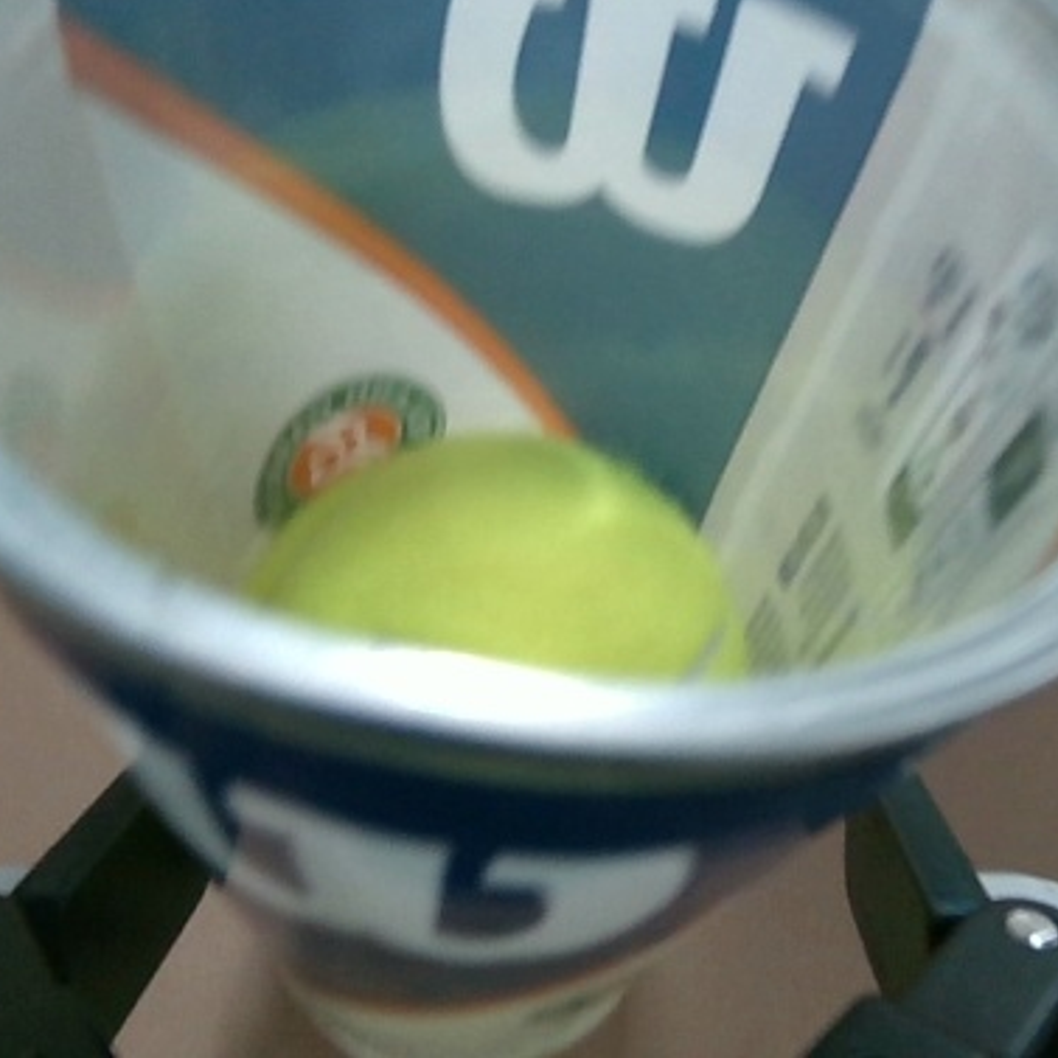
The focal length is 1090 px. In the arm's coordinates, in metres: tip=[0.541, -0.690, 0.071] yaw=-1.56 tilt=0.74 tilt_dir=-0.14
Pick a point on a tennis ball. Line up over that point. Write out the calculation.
Tennis ball: at (526, 551)
Where the gripper would land: (527, 807)
Error right in the image ~ -0.004 m
Error up in the image ~ 0.022 m
Image right, in the arm's axes = (cos(yaw), sin(yaw)) = (cos(-1.56), sin(-1.56)) = (0.011, -1.000)
Image up, in the arm's axes = (-sin(yaw), cos(yaw)) = (1.000, 0.011)
Move = error right * image right + error up * image up = -0.004 * (0.011, -1.000) + 0.022 * (1.000, 0.011) = (0.022, 0.004) m
Goal = tip + move = (0.541, -0.690) + (0.022, 0.004) = (0.563, -0.686) m
Distance to move = sqrt(0.022**2 + 0.004**2) = 0.022 m
Lined up before moving (within 0.02 m)? 0.022 >= 0.02, so no
